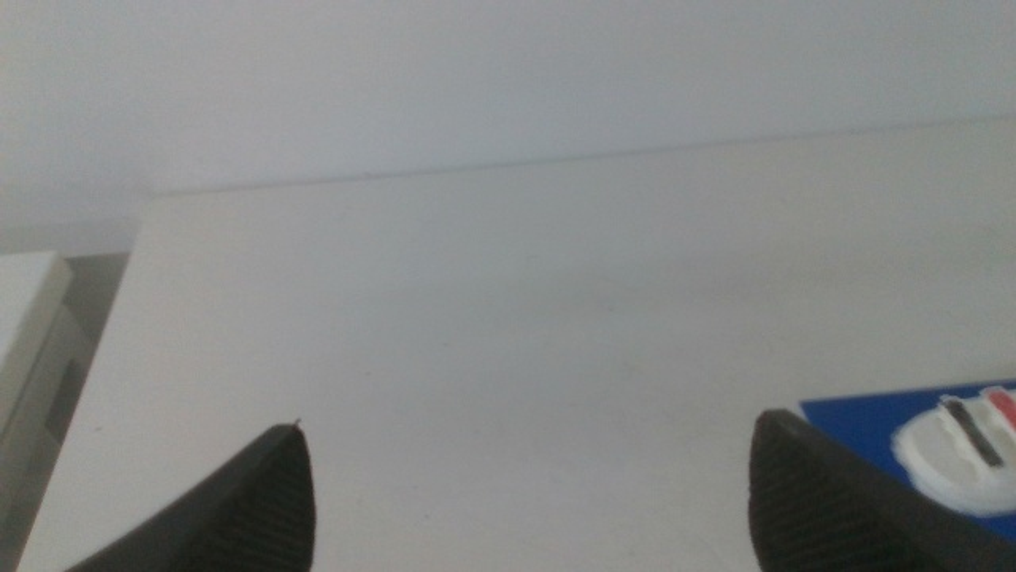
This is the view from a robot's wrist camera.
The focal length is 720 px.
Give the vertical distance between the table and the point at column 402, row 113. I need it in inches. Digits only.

2.2

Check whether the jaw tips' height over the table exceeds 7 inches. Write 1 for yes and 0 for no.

1.

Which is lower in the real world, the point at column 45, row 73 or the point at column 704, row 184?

point at column 704, row 184

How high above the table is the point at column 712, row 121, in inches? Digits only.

0.9

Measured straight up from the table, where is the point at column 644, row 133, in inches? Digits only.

0.7

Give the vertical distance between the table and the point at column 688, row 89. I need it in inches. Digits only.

2.2

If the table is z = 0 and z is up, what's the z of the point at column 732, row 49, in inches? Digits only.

3.4

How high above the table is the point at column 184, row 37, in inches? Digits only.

5.0

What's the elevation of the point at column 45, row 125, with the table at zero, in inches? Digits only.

2.8

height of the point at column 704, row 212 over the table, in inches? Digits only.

0.0

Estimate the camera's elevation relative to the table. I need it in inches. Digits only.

13.3

